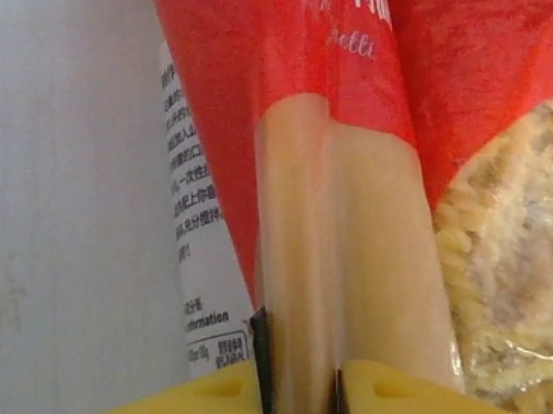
Depth ordering question: point (x=273, y=380) in front of point (x=3, y=88) relative to the camera? Yes or no?
Yes
Could you figure out which of point (x=59, y=124) and point (x=222, y=3) is farther away? Answer in a sentence.
Point (x=59, y=124) lies farther out.
please estimate depth for point (x=306, y=151)
Tell me briefly.
Roughly 0.092 m.
Estimate, in the real 3D scene, the distance from point (x=273, y=380) to point (x=21, y=357). Tell me briefly.
Just about 0.119 m.
how far away is point (x=222, y=3) from point (x=305, y=169)
Tell me briefly.
About 0.035 m apart.
Find which of point (x=21, y=357) and point (x=305, y=169) lies farther from the camera. Answer in a sentence.
Point (x=21, y=357) is further away.
In three-dimensional space, how far apart are point (x=59, y=124) and point (x=3, y=88)? Answer in a sentence.
My estimate is 0.021 m.
